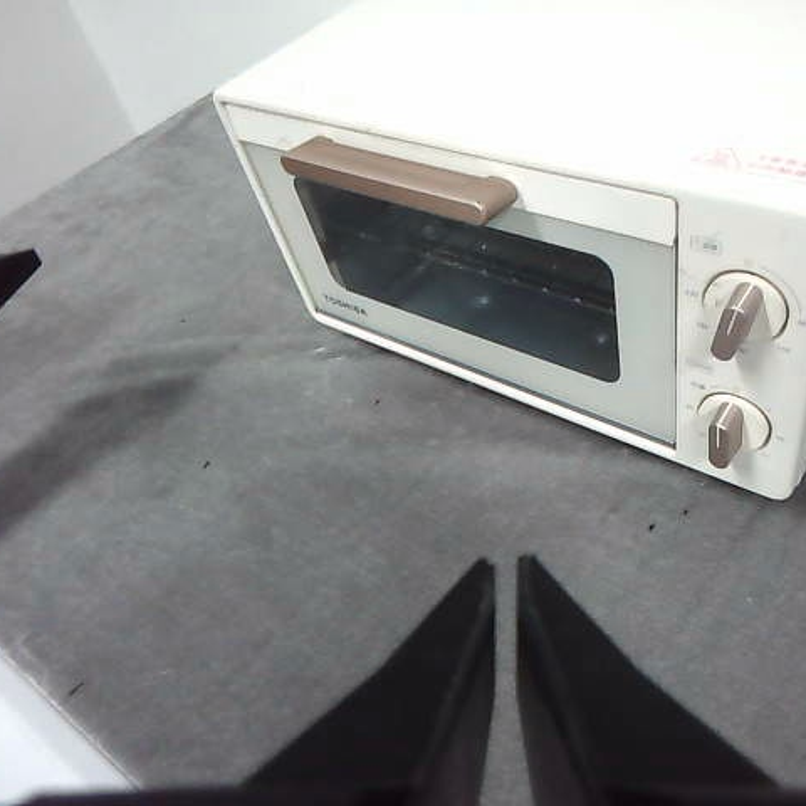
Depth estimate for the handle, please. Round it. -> approximately 36 cm
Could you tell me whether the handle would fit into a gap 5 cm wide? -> yes
